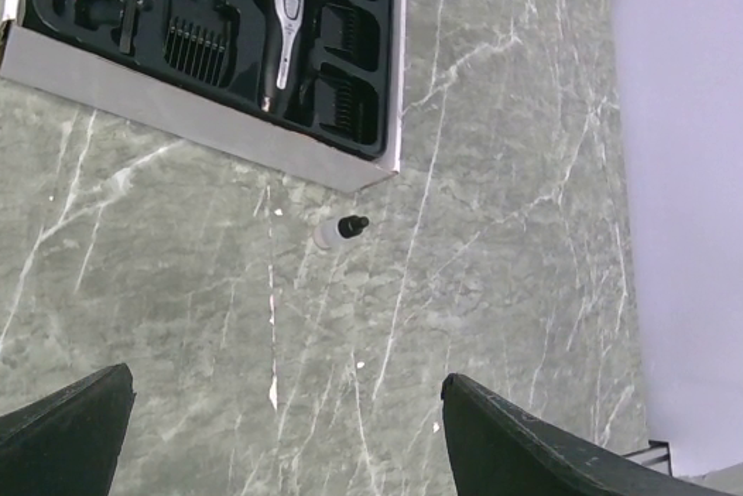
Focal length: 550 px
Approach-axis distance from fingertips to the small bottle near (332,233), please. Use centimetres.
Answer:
Close to 25.3 centimetres.
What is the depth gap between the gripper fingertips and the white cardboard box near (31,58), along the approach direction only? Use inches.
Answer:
Something like 8.8 inches.
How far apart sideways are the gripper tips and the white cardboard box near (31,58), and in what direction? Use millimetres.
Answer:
152 millimetres to the left or so.
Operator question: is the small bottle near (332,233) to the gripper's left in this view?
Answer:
No.
